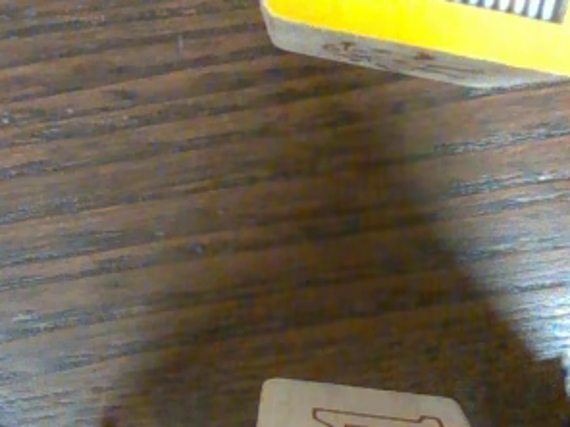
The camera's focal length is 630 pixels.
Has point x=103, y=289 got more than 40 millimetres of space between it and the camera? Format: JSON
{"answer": true}

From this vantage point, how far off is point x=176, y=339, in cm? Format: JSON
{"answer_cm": 9.1}

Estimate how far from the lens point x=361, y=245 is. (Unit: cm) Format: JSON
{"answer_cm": 8.8}

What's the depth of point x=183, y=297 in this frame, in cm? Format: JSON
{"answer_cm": 9.0}

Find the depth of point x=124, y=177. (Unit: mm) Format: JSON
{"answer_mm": 87}

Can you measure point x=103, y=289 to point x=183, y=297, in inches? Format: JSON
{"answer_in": 0.5}

